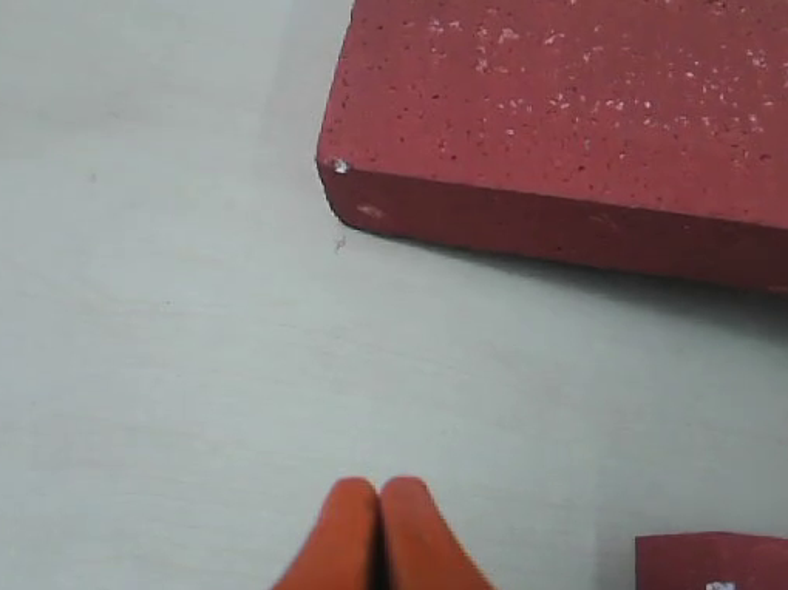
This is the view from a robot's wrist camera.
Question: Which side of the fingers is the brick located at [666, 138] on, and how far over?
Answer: About 97 mm right, I think.

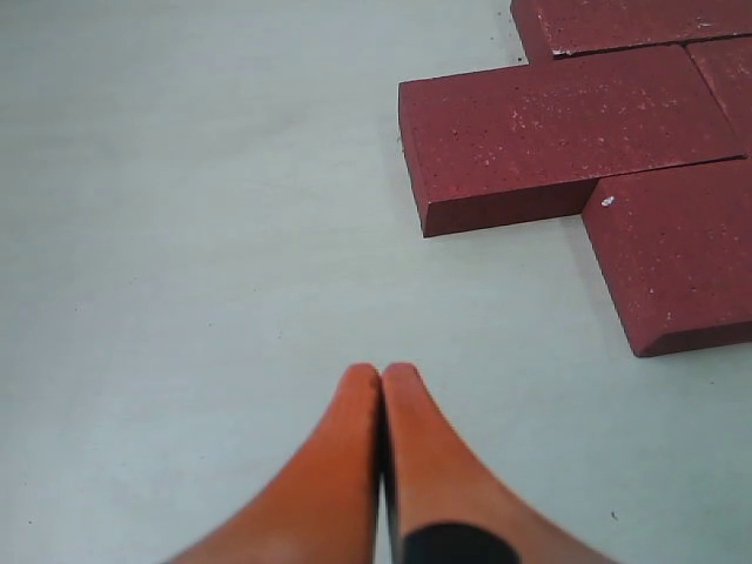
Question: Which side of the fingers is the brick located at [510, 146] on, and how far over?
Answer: About 99 mm right, I think.

